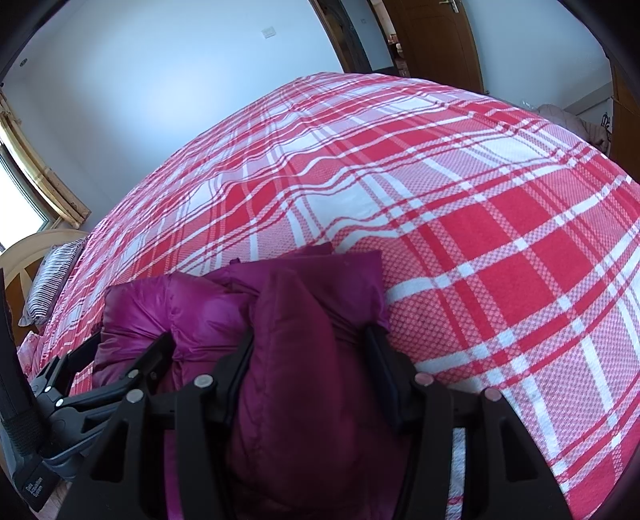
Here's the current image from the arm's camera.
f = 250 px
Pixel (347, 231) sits 15 cm from the camera.
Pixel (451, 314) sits 9 cm from the camera.
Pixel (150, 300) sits 14 cm from the camera.
